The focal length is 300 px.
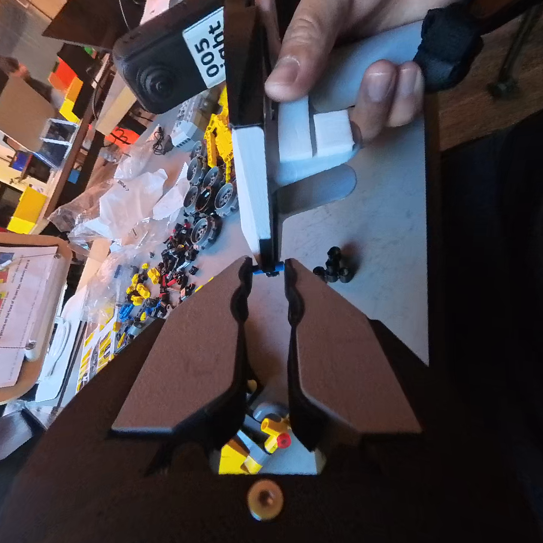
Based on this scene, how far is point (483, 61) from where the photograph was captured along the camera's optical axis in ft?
3.180

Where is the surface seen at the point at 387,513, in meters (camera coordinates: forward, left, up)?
(0.046, -0.019, -0.039)

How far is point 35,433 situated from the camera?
327mm

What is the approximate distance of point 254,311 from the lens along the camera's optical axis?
24.3 centimetres

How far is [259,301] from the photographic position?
0.244 meters

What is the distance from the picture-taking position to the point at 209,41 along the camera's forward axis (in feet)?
0.651

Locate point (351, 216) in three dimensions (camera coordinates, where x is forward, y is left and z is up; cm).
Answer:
(21.0, -5.5, 3.7)

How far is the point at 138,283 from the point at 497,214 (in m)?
0.408

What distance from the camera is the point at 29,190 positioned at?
1707mm

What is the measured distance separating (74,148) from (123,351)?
206.4 centimetres

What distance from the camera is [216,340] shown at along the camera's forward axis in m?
0.085

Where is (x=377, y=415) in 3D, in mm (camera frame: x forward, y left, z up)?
(65, -24, -32)

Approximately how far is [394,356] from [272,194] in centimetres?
9.6

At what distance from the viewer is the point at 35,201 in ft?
5.748

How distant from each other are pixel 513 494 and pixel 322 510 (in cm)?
3.6

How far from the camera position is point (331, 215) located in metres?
0.222

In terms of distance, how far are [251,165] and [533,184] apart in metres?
0.195

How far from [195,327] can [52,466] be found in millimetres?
45
